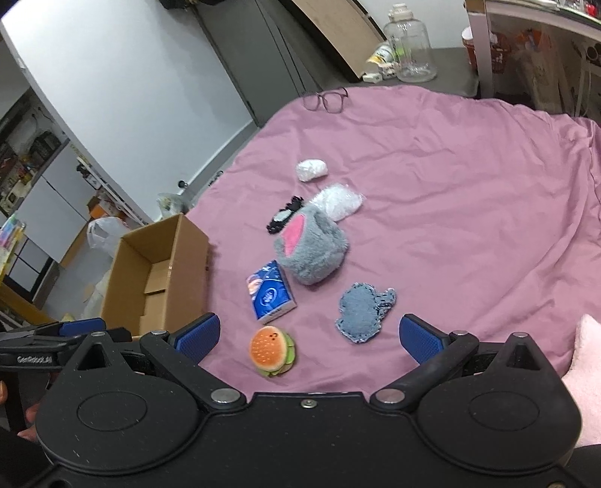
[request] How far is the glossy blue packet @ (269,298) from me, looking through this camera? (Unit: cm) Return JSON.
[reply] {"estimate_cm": 34.4}
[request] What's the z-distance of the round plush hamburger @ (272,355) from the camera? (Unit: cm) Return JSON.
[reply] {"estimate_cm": 28.5}
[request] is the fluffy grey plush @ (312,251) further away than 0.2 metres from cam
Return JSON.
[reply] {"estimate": true}
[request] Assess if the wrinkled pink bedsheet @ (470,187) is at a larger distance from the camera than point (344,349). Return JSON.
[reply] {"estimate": true}
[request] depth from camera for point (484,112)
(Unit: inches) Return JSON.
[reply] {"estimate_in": 16.0}
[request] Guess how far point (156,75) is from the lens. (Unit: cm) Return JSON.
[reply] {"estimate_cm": 110.5}
